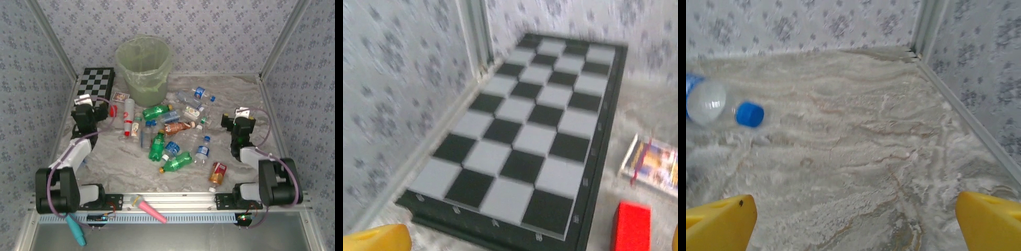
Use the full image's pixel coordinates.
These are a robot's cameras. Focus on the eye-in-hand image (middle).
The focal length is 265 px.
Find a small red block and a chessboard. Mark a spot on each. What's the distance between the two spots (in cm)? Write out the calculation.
Small red block: pixel (630, 238), depth: about 23.1 cm
Chessboard: pixel (533, 126), depth: about 31.1 cm
Offset in the image plane: about 13.5 cm
Depth offset = 31.1 - 23.1 = 8.0 cm
Distance = sqrt(offset in the image plane^2 + depth offset^2) = sqrt(13.5^2 + 8.0^2) = 15.7 cm
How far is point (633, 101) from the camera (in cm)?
39.8
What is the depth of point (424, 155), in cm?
38.2
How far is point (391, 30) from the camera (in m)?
0.316
